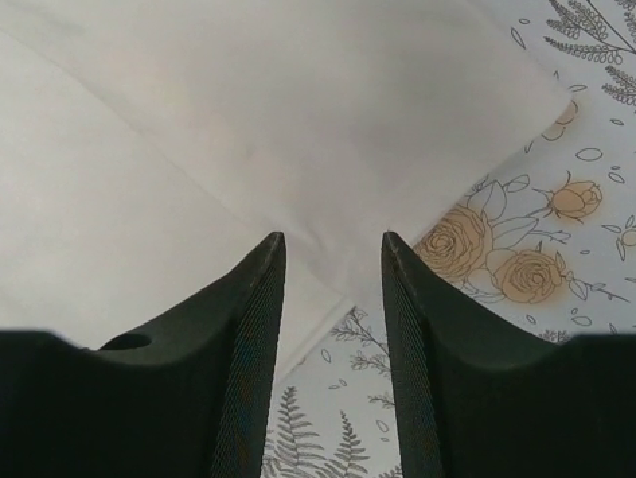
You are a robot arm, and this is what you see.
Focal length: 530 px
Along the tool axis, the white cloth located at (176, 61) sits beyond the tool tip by 8.5 centimetres.
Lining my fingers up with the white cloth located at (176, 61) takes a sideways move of 6.2 centimetres left.
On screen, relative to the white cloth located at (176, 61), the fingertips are lower.
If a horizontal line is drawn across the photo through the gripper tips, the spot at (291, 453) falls below it.
